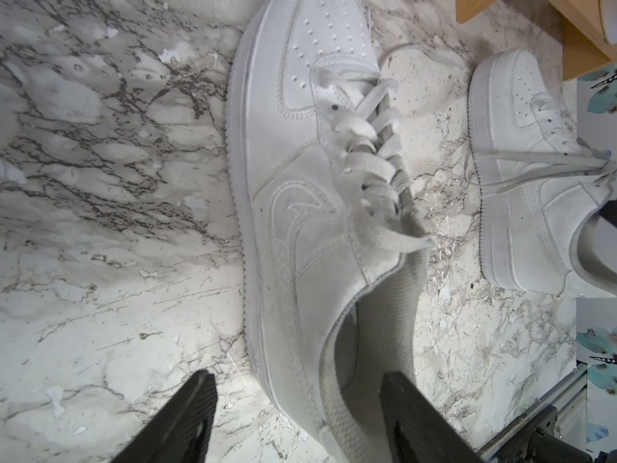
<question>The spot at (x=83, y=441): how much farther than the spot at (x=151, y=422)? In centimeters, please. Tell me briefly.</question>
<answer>My estimate is 7.3 cm.</answer>
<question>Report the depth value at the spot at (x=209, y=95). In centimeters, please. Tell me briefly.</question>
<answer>17.6 cm, roughly.</answer>
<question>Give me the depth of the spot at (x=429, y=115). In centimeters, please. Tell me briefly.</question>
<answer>30.4 cm from the camera.</answer>
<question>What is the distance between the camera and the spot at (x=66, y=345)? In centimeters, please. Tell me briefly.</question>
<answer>About 13.5 cm from the camera.</answer>
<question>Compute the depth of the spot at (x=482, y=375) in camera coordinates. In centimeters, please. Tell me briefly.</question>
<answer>Maybe 36.6 cm.</answer>
